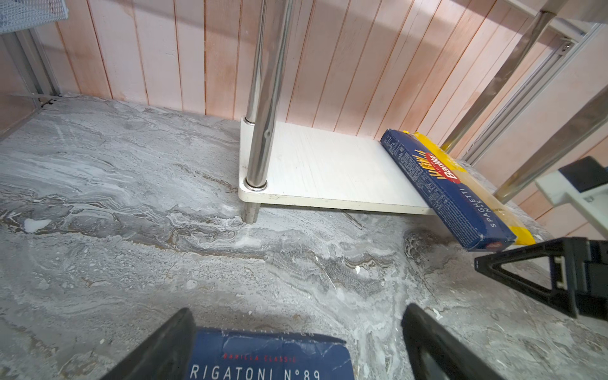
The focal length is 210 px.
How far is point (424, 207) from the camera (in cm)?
34.8
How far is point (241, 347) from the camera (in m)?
0.149
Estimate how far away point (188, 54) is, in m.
0.442
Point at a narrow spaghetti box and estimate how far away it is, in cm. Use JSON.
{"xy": [478, 228], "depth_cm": 28.2}
